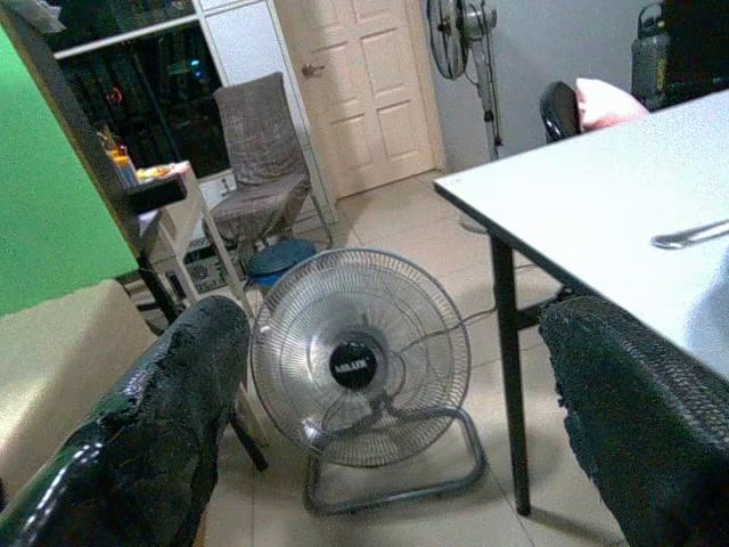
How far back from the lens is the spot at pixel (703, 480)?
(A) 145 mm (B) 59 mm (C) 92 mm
B
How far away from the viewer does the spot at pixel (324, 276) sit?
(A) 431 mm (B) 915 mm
B
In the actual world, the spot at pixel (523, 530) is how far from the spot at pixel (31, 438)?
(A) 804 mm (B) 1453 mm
A
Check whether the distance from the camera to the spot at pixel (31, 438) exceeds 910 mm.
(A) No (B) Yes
A
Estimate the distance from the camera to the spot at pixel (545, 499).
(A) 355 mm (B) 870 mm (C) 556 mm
B
